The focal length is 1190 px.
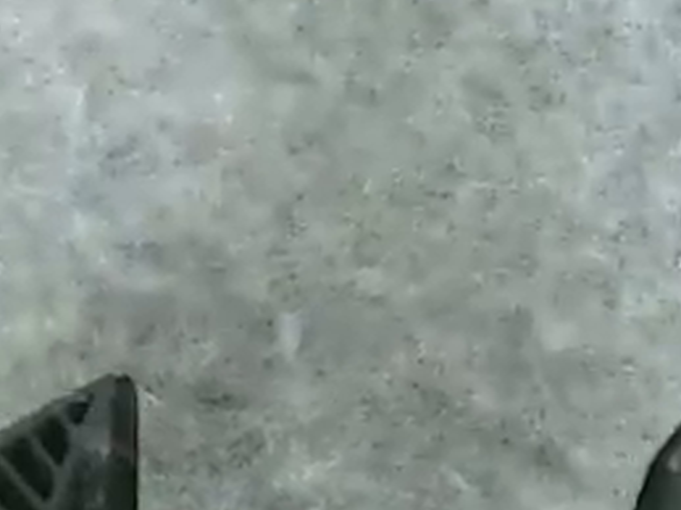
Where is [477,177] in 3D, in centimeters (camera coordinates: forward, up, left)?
(17.7, 1.1, -2.0)

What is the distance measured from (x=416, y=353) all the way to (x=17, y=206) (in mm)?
59

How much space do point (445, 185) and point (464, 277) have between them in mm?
14

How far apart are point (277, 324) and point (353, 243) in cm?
1.6

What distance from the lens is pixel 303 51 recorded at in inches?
6.81

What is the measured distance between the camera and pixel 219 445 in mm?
159

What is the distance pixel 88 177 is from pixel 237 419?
1.52 inches

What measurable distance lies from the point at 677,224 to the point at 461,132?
0.04 meters

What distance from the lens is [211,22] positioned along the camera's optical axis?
0.557ft

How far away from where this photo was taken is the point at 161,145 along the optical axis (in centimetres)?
16.4

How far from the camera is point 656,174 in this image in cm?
18.5

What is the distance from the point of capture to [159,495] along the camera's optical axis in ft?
0.51

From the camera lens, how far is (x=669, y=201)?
0.607ft

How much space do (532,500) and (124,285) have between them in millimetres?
64

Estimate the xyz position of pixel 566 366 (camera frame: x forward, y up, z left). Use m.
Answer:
(0.175, -0.016, -0.032)

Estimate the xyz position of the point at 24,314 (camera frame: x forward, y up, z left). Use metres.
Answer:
(0.154, -0.008, 0.042)

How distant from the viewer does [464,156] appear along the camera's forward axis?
0.18 metres

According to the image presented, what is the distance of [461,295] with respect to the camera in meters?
0.17

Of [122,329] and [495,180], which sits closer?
[122,329]
